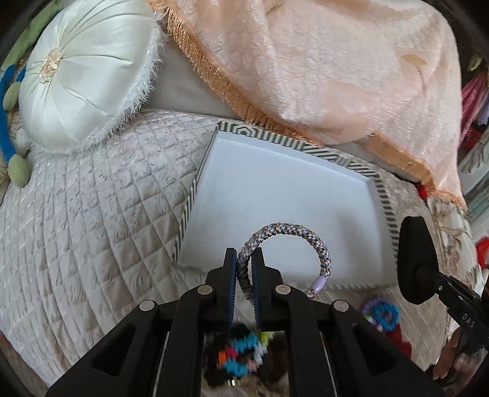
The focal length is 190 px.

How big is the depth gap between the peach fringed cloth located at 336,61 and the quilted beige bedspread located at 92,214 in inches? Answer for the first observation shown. 2.0 inches
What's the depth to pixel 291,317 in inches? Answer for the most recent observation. 2.4 inches
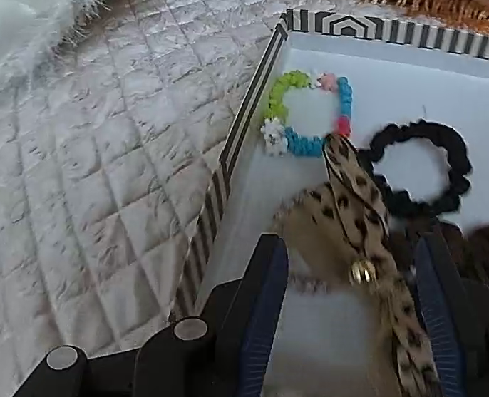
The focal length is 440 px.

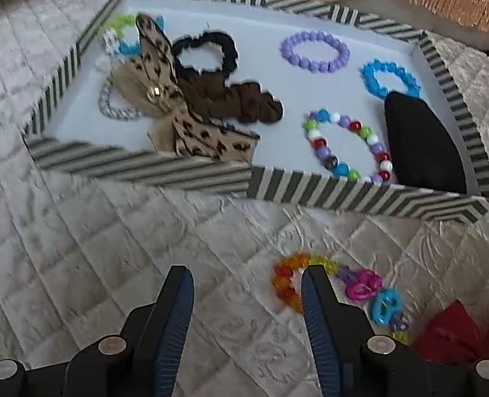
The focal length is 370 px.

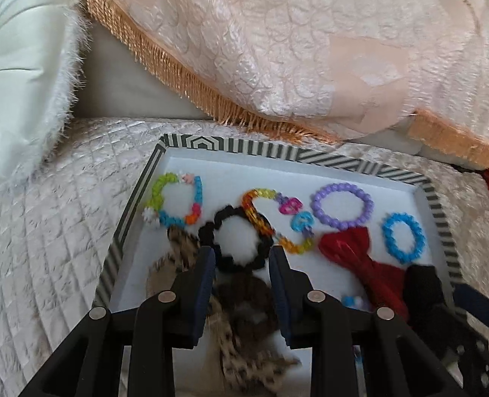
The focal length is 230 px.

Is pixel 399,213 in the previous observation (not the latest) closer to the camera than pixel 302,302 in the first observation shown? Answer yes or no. No
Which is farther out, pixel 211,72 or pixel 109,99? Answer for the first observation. Pixel 211,72
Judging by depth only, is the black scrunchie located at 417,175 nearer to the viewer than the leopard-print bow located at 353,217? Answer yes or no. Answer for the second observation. No
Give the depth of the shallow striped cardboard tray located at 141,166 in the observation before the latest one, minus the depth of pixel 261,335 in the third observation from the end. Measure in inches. 4.7 inches
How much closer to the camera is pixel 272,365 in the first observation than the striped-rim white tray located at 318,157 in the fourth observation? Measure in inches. 4.2 inches
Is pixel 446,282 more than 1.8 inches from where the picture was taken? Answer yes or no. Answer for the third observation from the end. Yes
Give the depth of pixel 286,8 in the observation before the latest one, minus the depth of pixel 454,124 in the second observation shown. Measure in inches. 3.7 inches
